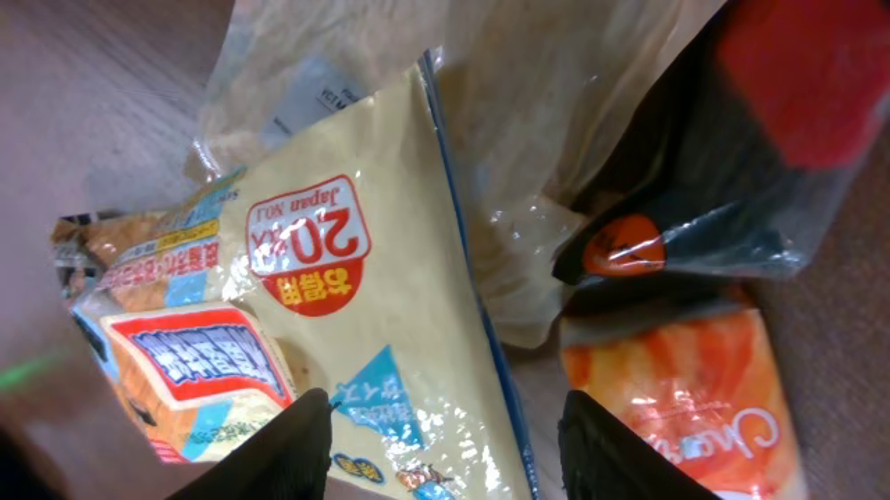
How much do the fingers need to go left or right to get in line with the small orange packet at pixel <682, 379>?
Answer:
Right: 6.4 centimetres.
